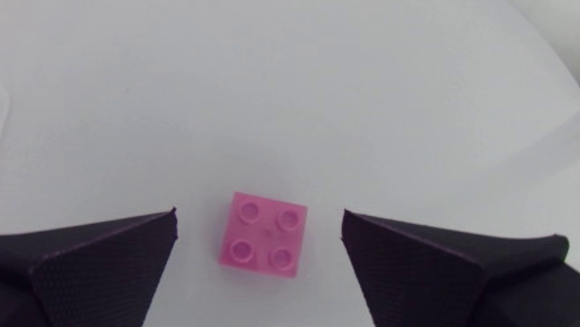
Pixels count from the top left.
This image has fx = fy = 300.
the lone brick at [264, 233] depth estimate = 0.121 m.
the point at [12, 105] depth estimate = 0.127 m.
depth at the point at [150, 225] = 0.084 m.
